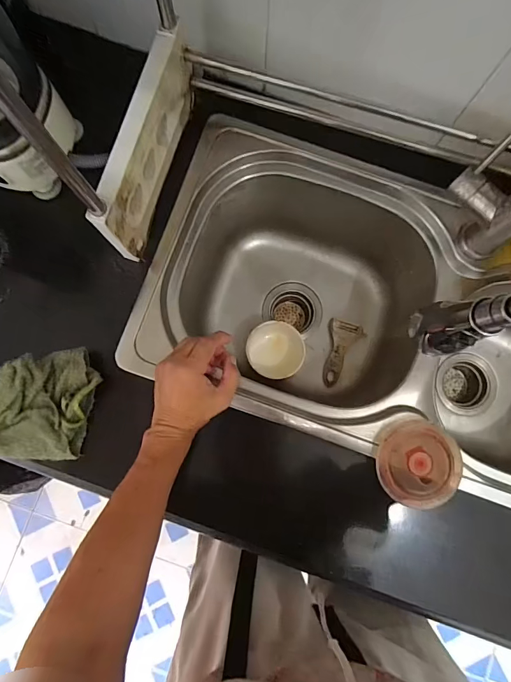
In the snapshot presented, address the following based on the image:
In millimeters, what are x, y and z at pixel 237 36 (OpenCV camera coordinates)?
(-23, -397, 492)

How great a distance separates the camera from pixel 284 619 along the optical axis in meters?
0.429

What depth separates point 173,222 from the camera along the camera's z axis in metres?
0.507

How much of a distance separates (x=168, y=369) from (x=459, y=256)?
0.415 metres

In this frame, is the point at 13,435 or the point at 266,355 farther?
the point at 266,355

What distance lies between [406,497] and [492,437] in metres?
0.254

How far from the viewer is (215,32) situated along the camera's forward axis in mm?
488

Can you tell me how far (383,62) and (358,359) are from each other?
0.442 metres

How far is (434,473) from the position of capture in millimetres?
457

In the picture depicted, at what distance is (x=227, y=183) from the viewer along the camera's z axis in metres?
0.526

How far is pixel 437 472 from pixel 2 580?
4.724 feet

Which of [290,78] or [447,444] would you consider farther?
[290,78]

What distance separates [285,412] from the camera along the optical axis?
0.479 meters

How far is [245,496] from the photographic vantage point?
2.986 ft

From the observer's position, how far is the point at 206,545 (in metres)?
0.636

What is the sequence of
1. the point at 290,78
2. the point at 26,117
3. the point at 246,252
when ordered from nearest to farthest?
the point at 26,117
the point at 290,78
the point at 246,252

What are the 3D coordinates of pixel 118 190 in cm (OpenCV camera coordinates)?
(-14.3, -15.7, 39.5)

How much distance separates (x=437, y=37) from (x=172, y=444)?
22.79 inches

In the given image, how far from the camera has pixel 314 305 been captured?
70.8 centimetres

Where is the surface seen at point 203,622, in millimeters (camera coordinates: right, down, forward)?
(-61, 332, 446)

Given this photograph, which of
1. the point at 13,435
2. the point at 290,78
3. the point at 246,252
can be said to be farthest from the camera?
the point at 246,252

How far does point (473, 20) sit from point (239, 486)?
0.920 metres

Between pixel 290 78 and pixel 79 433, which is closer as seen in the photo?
pixel 79 433
